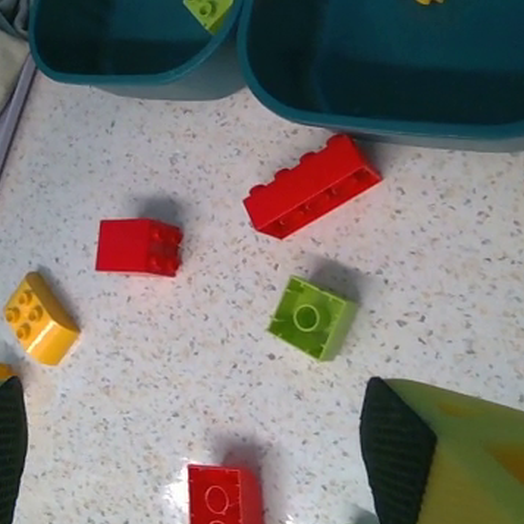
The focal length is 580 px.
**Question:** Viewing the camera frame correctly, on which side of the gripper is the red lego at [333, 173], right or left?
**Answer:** right

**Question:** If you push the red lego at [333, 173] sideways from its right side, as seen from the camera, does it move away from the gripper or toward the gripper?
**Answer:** toward the gripper

